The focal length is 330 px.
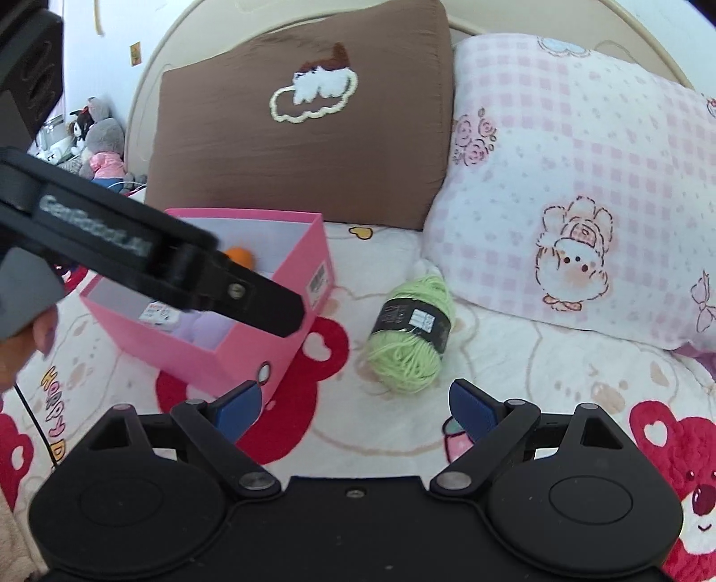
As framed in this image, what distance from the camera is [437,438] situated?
11.32 inches

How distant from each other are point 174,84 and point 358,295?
2.049 ft

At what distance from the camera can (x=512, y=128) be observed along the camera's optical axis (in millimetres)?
324

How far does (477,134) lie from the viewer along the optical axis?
0.353 m

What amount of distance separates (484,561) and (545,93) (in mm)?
448

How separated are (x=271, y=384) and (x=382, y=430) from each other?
0.396 feet

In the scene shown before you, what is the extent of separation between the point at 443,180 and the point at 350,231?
0.164m

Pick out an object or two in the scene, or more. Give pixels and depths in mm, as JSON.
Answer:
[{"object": "pink pillow", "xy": [581, 188], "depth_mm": 302}, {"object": "single pink box", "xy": [251, 353], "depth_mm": 288}, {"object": "brown pillow", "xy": [304, 130], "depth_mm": 434}]

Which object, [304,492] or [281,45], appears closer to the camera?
[304,492]

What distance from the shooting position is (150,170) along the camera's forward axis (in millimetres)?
578

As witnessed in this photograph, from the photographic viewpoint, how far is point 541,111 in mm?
301

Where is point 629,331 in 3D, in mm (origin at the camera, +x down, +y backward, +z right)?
(27, -308, 342)

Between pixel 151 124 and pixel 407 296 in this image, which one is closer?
pixel 407 296

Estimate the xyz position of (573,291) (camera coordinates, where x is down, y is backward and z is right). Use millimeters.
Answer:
(-21, -329, 255)

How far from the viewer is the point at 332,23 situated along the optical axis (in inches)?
14.24

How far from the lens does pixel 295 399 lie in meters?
0.335

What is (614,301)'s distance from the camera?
30.9cm

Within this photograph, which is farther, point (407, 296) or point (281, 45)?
point (281, 45)
